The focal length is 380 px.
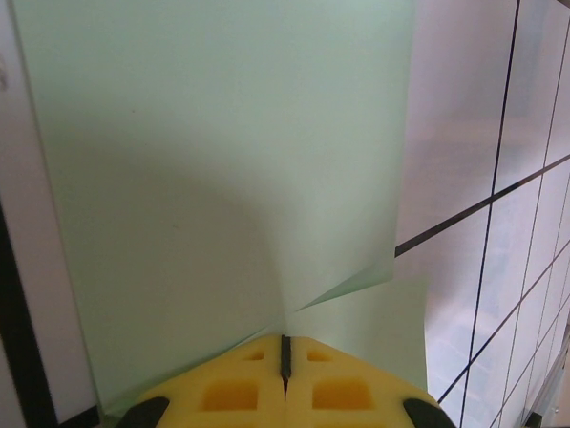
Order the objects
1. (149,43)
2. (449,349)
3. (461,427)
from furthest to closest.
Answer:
(461,427), (449,349), (149,43)

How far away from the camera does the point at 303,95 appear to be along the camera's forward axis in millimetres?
85

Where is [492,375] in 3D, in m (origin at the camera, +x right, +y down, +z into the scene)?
(0.148, 0.116, 0.268)

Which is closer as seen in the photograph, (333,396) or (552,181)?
(333,396)

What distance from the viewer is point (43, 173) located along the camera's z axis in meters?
0.05

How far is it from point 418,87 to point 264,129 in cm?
6.6

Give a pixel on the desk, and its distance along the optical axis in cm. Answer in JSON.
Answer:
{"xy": [473, 130], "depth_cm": 15.8}

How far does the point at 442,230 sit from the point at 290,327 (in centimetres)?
8.9

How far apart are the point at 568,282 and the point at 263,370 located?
52.5cm

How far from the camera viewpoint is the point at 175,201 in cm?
6.7

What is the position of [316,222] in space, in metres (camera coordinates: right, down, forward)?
(0.008, 0.002, 0.096)

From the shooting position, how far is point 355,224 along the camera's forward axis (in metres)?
0.11

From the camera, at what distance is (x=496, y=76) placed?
165mm

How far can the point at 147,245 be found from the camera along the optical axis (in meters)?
0.07

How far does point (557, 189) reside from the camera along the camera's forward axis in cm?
30.4

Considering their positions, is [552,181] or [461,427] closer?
[461,427]

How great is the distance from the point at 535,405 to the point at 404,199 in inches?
19.05

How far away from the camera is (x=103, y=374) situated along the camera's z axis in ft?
0.21
